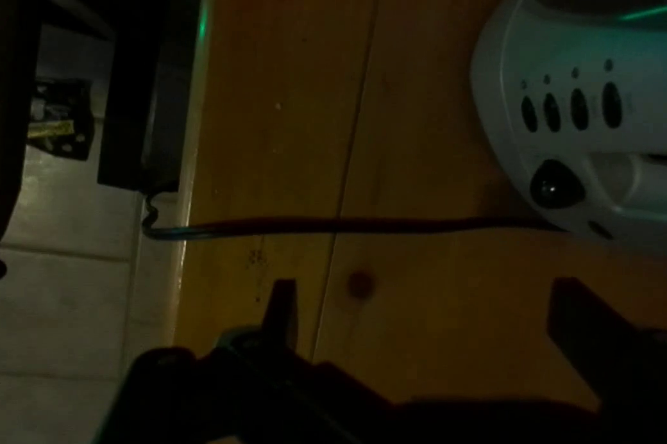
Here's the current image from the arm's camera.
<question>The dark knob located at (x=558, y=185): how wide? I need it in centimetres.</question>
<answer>2.3 cm</answer>
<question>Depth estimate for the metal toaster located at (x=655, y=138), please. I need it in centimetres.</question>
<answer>16.4 cm</answer>
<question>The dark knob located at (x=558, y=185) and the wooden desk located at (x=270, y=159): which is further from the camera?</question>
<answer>the wooden desk</answer>
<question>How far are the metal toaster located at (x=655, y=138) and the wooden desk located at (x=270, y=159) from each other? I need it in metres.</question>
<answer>0.170 m</answer>
